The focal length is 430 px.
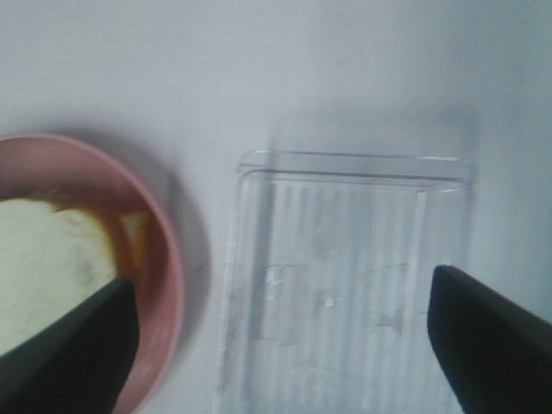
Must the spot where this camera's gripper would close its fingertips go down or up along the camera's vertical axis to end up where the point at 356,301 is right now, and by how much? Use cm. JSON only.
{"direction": "down", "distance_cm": 4.1}

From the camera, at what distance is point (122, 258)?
258 mm

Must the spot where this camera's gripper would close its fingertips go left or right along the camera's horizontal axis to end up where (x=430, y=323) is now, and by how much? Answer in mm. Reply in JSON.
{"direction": "right", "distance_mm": 43}

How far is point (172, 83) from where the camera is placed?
0.984 feet

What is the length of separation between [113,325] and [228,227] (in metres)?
0.197

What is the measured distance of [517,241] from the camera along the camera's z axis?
10.66 inches

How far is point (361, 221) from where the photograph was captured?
282 millimetres

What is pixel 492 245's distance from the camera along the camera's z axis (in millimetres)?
273

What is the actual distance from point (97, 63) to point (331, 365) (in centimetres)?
26.4

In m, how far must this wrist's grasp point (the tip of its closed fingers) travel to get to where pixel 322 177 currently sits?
0.172

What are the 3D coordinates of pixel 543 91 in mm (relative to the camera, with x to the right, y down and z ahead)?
(166, -62, 270)

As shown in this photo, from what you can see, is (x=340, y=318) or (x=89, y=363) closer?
(x=89, y=363)

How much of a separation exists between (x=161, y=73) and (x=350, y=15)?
13.3 centimetres

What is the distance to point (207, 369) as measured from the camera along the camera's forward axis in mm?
306

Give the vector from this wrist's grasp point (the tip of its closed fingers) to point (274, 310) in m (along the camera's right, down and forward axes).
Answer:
(-0.001, 0.051, 0.178)

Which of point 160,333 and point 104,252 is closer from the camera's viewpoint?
point 104,252

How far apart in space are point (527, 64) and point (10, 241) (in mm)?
324

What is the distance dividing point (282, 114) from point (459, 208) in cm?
12.9

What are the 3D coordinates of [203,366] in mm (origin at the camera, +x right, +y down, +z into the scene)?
(-51, 123, 307)

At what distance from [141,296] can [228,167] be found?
10.5cm

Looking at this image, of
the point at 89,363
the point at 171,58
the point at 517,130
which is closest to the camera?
the point at 89,363

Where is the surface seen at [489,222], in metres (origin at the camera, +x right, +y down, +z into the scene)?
(0.134, 0.019, 0.273)

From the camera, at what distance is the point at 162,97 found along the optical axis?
0.988 feet

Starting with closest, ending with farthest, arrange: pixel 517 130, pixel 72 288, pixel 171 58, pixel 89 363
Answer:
pixel 89 363 → pixel 72 288 → pixel 517 130 → pixel 171 58

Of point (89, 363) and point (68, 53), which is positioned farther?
point (68, 53)

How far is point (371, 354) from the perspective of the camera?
0.940 ft

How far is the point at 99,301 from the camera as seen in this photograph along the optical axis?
10.2 cm
